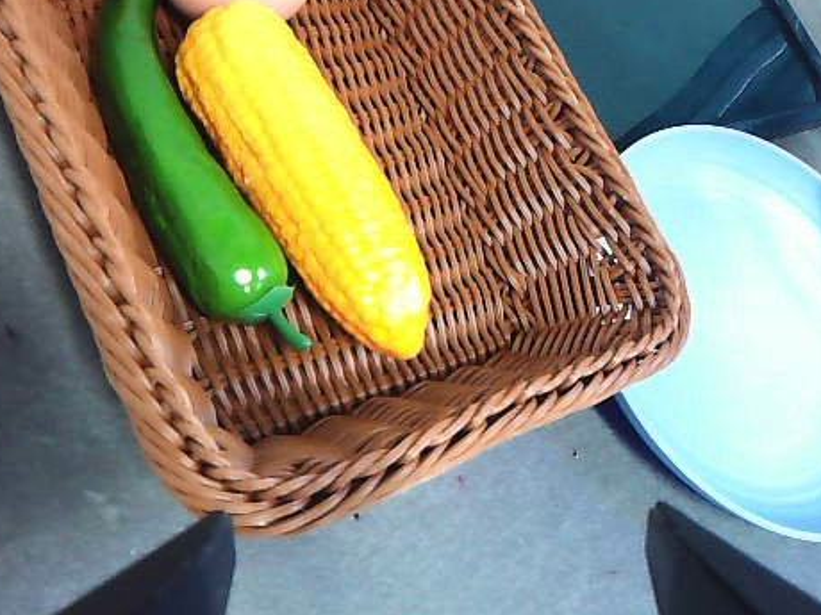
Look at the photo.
Lining the jaws up with the yellow corn at column 307, row 173 requires a translation of 4.6 centimetres left and 2.7 centimetres up.
The TCP must translate sideways to align with the green pepper at column 182, row 173, by 8.7 centimetres left.
Along the camera's viewing axis, the brown wicker basket at column 573, row 173 is 32.0 centimetres out.
The brown wicker basket at column 573, row 173 lies to the gripper's right.
